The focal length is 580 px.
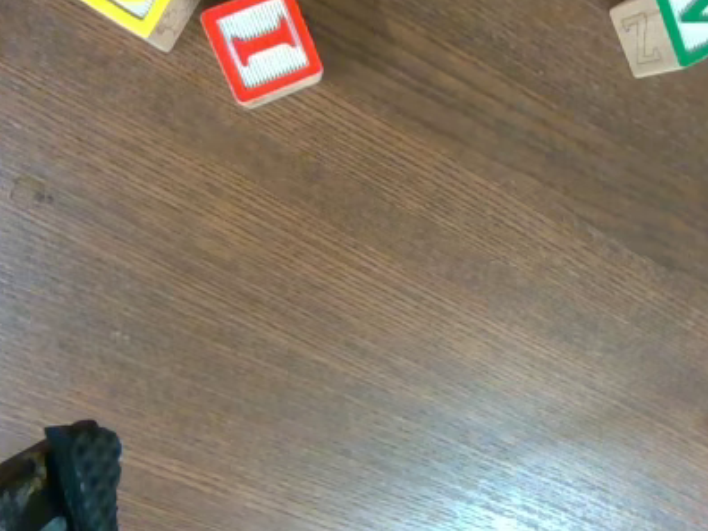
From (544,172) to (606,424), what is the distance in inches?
4.67

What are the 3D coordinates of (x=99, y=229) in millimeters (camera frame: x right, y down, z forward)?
(-93, -13, 222)

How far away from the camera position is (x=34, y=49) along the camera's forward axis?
207 mm

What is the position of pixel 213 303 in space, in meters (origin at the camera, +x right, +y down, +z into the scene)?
(-0.054, 0.014, 0.230)

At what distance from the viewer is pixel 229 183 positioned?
0.727 feet

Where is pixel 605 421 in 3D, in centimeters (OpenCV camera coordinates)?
(11.3, 7.0, 25.5)

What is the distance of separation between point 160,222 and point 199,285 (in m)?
0.028

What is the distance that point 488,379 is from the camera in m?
0.246

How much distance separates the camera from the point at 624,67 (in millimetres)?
224

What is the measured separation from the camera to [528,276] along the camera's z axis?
238mm

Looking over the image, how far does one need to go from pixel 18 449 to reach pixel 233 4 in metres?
0.186

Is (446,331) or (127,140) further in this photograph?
(446,331)

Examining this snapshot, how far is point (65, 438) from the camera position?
8.6cm

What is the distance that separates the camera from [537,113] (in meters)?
0.225

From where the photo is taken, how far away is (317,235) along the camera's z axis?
22.8cm

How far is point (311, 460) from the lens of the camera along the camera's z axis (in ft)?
0.811

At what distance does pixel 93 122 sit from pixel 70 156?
0.015 m

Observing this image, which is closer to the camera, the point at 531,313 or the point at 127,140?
the point at 127,140

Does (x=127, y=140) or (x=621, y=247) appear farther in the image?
(x=621, y=247)

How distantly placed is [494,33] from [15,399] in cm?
23.1

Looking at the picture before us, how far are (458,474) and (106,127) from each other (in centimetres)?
19.9
